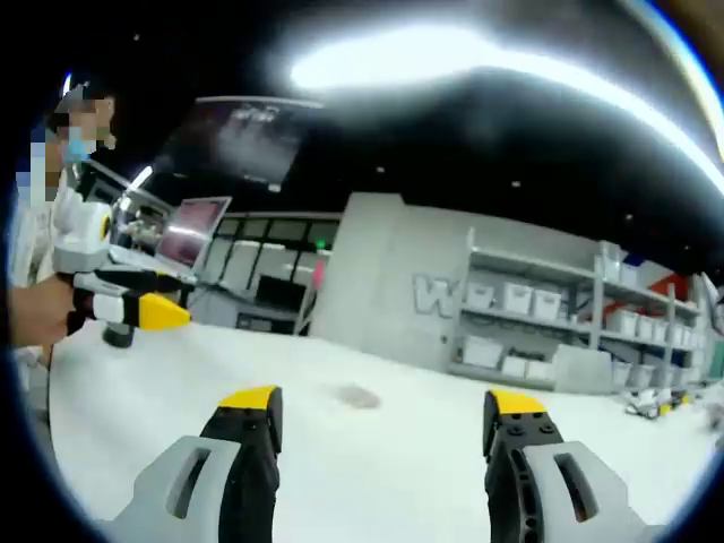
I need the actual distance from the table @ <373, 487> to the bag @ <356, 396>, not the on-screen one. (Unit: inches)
Best guess: 9.7 inches.
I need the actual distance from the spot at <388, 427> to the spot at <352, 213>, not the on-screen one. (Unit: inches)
Best guess: 125.2 inches.
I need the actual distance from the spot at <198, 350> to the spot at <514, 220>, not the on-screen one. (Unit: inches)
Best guess: 139.4 inches.
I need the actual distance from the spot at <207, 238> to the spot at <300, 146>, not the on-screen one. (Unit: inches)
Best guess: 14.5 inches.
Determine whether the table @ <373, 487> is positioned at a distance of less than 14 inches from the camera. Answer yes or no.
yes
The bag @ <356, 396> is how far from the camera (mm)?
Somewhere near 413 millimetres.
